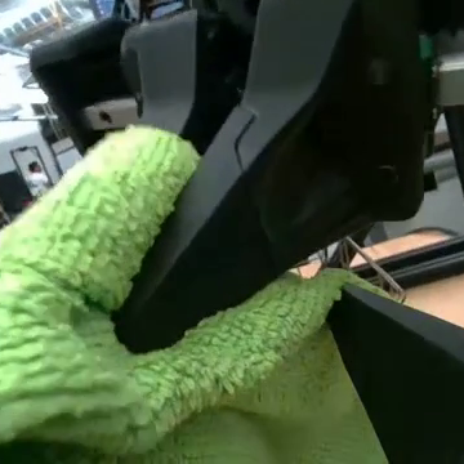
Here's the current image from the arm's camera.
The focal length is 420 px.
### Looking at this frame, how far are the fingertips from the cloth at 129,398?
4.7 cm

